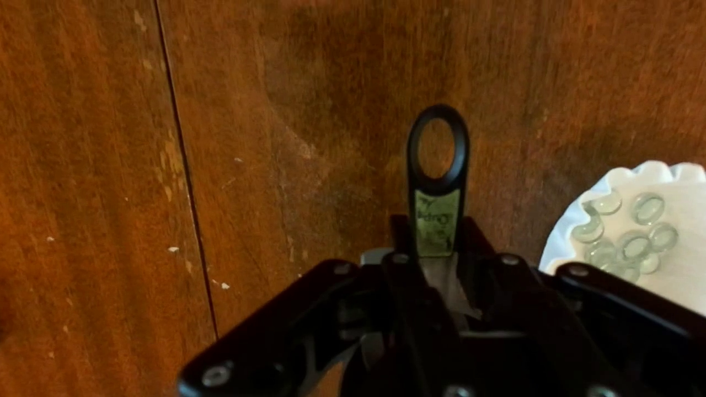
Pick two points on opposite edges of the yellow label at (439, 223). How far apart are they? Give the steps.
Physical span ≈ 1.6 cm
Edges: (416, 223), (456, 223)
Span in the image = 456 − 416 = 40 px
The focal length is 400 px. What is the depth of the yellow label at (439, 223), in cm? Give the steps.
Distance from the camera = focal length × physical span / span in the image = 400 × 1.6 / 40 = 16.0 cm
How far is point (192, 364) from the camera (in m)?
0.08
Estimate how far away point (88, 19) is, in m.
0.20
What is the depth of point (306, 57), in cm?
21.8
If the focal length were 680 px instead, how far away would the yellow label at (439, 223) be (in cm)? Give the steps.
Distance from the camera = focal length × physical span / span in the image = 680 × 1.6 / 40 = 27.2 cm
